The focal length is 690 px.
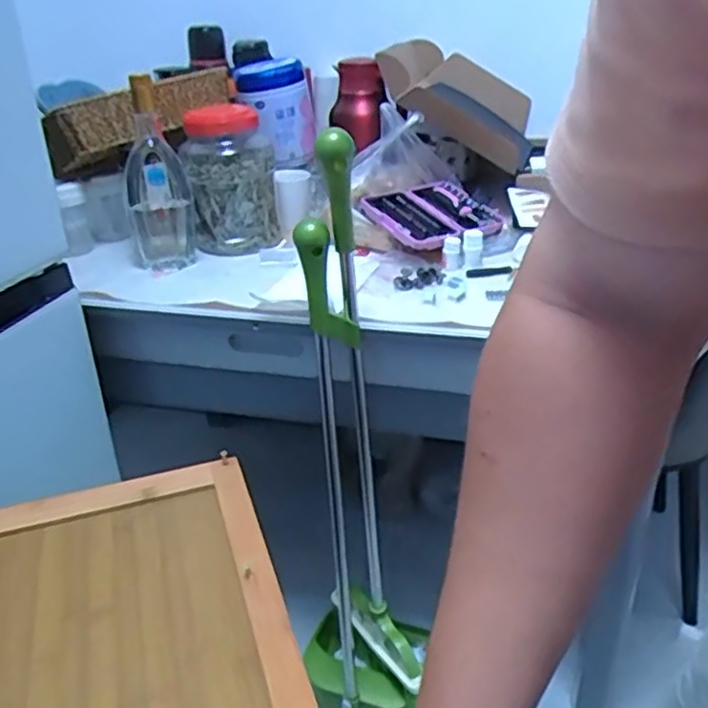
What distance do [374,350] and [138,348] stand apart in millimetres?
360

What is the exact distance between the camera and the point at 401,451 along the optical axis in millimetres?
1588

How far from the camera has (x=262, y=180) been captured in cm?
112.9

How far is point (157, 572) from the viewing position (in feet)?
1.957

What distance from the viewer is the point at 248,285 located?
99.0 centimetres

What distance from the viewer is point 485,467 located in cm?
32.7

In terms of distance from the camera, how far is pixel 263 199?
113.3cm

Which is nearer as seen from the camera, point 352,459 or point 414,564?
point 352,459

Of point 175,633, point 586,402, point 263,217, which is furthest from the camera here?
point 263,217

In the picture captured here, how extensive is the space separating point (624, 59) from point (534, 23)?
4.436 ft

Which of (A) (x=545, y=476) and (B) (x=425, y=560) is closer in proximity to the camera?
(A) (x=545, y=476)

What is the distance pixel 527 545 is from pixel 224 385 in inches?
31.53

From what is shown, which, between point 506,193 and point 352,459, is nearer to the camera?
point 352,459

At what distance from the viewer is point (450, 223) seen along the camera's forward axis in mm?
1075

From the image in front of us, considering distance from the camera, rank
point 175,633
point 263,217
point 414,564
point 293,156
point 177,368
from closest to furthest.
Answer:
point 175,633 < point 177,368 < point 263,217 < point 293,156 < point 414,564

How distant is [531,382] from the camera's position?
313mm

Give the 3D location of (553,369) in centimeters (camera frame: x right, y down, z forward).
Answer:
(8.9, 0.7, 30.7)

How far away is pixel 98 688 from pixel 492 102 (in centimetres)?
135.3

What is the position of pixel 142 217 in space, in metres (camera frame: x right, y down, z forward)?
(-0.324, -0.210, 1.061)

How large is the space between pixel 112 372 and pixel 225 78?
22.34 inches

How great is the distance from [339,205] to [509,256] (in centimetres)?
38.6

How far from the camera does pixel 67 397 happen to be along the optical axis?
1.017 m

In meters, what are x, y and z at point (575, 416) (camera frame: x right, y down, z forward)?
(0.097, 0.027, 0.304)
